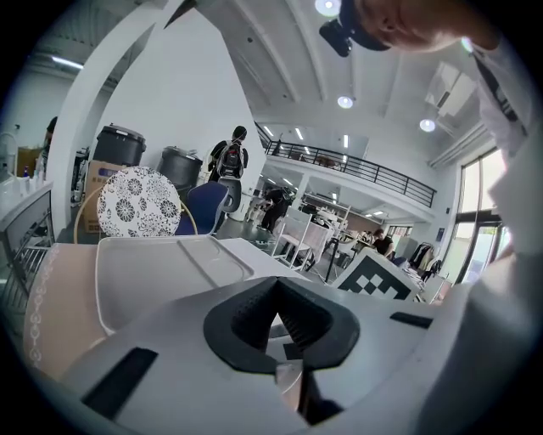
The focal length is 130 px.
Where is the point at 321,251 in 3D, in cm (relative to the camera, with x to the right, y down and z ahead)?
(62.9, 46.9, 162.0)

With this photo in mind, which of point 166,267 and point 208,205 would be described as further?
point 208,205

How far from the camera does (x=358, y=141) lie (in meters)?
4.83

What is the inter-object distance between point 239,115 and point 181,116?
1.36 metres

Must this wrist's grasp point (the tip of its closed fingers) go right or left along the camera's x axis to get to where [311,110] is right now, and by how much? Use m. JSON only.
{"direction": "right", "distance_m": 1.749}

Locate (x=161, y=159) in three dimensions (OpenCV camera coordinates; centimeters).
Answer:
(-144.9, -73.1, 126.3)

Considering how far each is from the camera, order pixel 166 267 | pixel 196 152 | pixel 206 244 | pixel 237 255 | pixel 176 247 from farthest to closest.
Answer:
pixel 196 152 → pixel 237 255 → pixel 206 244 → pixel 176 247 → pixel 166 267

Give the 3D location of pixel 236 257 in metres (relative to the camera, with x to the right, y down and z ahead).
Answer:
(-0.102, 0.114, 0.333)

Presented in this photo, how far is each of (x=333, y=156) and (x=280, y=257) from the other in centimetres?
492.6

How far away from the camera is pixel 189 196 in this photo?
1030 millimetres

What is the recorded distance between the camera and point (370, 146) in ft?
14.19

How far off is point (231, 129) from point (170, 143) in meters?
1.35

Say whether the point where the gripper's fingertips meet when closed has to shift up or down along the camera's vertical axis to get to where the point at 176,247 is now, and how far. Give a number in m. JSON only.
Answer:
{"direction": "down", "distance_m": 0.025}

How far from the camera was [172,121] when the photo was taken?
1.40 metres

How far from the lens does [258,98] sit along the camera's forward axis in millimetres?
5282

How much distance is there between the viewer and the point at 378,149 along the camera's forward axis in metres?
4.16

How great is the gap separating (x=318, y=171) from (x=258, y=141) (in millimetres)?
2795

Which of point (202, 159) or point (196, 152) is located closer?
point (196, 152)

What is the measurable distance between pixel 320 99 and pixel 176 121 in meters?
5.91

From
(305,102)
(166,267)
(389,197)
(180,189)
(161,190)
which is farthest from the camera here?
(305,102)

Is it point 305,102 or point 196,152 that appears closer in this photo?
point 196,152

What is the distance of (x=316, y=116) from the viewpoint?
4.93 m

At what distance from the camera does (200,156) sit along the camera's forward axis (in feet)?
6.96

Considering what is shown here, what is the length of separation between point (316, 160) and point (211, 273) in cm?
599.4

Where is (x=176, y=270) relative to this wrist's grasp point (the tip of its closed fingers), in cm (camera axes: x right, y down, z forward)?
(-20.2, 5.6, 9.9)

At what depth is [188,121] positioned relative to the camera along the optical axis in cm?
162.5

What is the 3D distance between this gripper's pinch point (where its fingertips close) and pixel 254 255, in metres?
0.35
